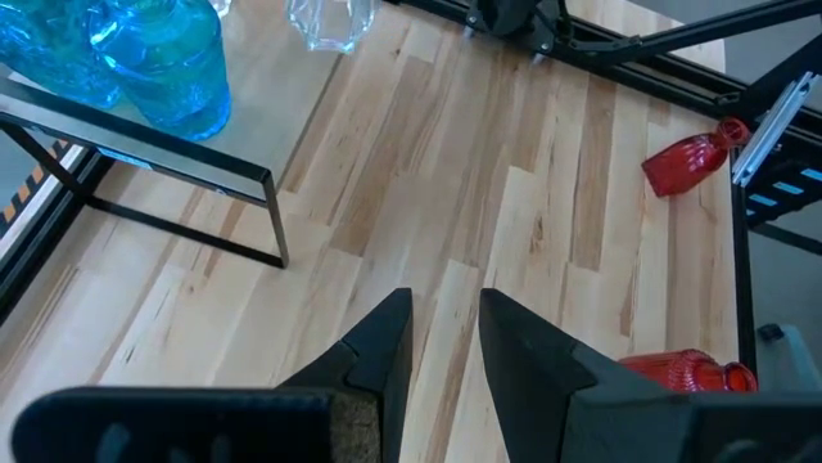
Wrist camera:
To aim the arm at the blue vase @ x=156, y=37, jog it 15.0 centimeters left and 7.9 centimeters up.
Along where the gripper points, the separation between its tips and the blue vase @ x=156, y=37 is 14.9 centimeters.
